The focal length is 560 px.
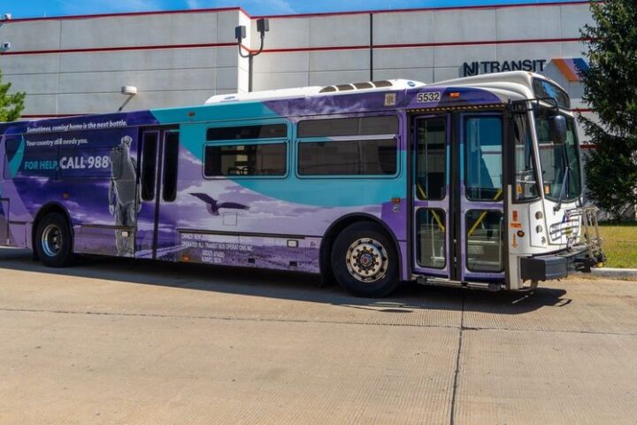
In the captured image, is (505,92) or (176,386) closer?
(176,386)

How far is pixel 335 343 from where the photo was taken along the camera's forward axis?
585cm

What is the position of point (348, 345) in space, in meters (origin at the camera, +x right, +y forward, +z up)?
(0.31, 5.75, -1.38)

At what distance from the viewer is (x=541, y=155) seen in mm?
7152

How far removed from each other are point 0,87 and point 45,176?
13.6 meters

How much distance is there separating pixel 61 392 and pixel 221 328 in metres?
2.26

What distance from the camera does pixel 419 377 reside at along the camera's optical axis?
479cm

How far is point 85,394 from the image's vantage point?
4402mm

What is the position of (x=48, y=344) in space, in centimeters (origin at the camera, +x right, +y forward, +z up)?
(-281, 578, -137)

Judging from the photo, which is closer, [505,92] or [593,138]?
[505,92]

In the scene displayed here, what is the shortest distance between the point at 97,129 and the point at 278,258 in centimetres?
469

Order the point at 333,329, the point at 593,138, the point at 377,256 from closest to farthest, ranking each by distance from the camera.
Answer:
the point at 333,329 < the point at 377,256 < the point at 593,138

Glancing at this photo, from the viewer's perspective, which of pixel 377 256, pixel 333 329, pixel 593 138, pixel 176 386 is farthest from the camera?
pixel 593 138

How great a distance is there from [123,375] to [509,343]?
12.6 feet

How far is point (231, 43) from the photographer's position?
23500 millimetres

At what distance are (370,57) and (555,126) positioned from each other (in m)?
17.7

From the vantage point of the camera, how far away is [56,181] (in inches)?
438

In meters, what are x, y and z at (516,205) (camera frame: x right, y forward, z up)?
(2.46, 6.91, 0.08)

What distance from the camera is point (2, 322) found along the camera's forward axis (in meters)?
6.72

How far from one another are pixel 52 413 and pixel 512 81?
6282mm

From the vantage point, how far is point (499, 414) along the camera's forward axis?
398cm

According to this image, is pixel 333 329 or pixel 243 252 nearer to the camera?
pixel 333 329

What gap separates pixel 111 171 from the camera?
10.3 m
